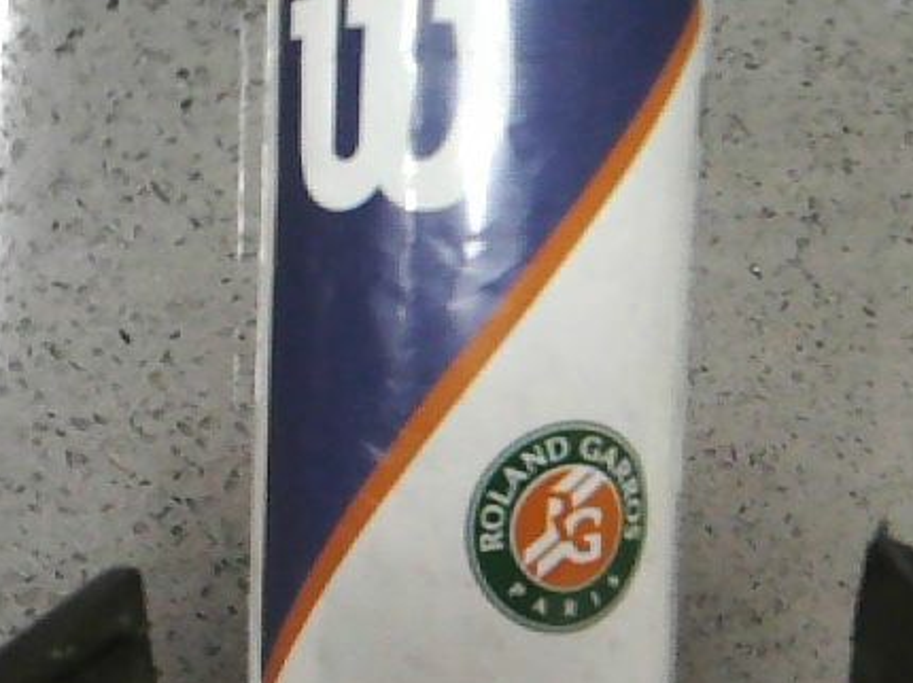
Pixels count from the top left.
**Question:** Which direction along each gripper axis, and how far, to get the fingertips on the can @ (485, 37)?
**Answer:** Left by 0.3 centimeters, up by 6.1 centimeters, forward by 4.1 centimeters

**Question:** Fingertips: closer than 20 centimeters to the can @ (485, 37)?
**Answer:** Yep

